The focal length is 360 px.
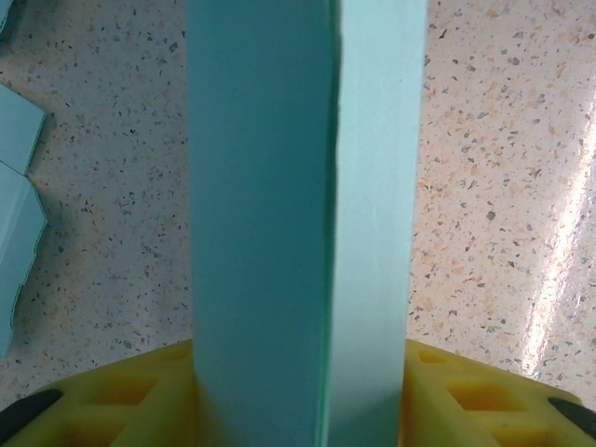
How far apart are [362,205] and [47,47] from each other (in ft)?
0.663

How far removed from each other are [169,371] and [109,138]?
14.7cm

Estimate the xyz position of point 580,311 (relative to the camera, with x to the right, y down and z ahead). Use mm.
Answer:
(121, 38, 153)

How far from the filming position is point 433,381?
0.067 meters

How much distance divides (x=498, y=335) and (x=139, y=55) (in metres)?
0.211

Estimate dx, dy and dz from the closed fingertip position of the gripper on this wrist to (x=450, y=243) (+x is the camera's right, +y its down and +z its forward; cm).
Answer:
(6.6, -2.5, 6.6)

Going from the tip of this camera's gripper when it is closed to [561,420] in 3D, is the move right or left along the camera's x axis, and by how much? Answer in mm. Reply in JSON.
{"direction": "right", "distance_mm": 40}

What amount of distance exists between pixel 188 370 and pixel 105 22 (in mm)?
175

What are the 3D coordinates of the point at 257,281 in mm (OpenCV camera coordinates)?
(-7, 9, 59)

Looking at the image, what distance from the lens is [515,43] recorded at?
144 mm

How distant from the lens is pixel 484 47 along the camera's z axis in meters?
0.146

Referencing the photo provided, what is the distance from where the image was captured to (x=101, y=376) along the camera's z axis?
6.8 centimetres

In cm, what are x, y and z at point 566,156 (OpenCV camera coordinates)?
(10.9, -2.7, 14.6)

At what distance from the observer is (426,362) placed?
0.076 meters

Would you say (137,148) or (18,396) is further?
(18,396)

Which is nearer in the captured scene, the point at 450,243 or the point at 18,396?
the point at 450,243

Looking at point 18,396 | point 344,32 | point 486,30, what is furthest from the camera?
point 18,396

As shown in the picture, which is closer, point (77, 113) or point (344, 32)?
point (344, 32)

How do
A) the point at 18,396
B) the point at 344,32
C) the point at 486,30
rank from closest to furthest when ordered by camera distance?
the point at 344,32, the point at 486,30, the point at 18,396

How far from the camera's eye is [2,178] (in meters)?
0.191

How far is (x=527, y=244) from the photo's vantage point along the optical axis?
153 millimetres

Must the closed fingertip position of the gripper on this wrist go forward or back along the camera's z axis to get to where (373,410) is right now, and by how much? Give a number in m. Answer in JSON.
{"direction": "back", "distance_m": 0.032}

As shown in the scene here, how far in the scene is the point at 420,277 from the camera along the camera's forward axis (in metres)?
0.163

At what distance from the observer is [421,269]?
162 millimetres

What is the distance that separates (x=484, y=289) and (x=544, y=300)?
25 millimetres

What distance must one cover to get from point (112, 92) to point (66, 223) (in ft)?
0.241

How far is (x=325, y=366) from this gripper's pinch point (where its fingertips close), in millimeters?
39
